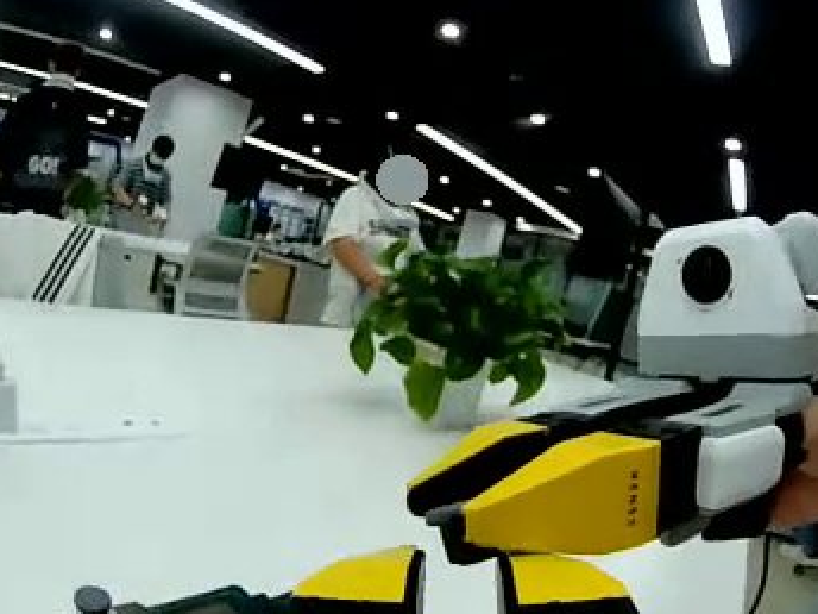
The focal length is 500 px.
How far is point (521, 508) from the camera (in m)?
0.10
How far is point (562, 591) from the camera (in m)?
0.09
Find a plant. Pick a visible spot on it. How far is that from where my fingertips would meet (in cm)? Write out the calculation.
Where the fingertips would meet: pixel (464, 570), depth ≈ 11.6 cm
Plant: pixel (483, 310), depth ≈ 75.2 cm
Ahead = object depth - fingertip depth = 75.2 - 11.6 = 63.6 cm
Right of the fingertips ≈ 4.6 cm
Down from the fingertips ≈ -9.5 cm
Distance = √(ahead² + right² + down²) = √(63.6² + 4.6² + (-9.5)²) = 64.5 cm
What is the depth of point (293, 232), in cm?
565.3
